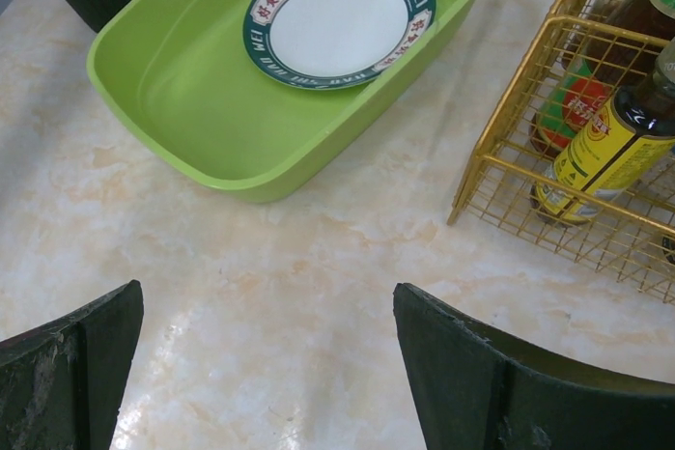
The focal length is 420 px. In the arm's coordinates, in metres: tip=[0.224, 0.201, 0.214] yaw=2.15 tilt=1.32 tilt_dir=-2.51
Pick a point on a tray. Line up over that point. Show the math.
Tray: at (248, 132)
Going straight down, the gripper lands at: (329, 370)
Gap right in the image: about -0.068 m
Gap up in the image: about 0.233 m
Image right, in the arm's axes = (cos(yaw), sin(yaw)) = (cos(2.15), sin(2.15)) = (-0.547, 0.837)
Image up, in the arm's axes = (-sin(yaw), cos(yaw)) = (-0.837, -0.547)
Move = gap right * image right + gap up * image up = -0.068 * (-0.547, 0.837) + 0.233 * (-0.837, -0.547) = (-0.158, -0.184) m
New position = tip + move = (0.224, 0.201) + (-0.158, -0.184) = (0.066, 0.017) m
Length of the move = sqrt((-0.158)^2 + (-0.184)^2) = 0.243 m
Lined up before the move (within 0.02 m)? 0.243 >= 0.02, so no
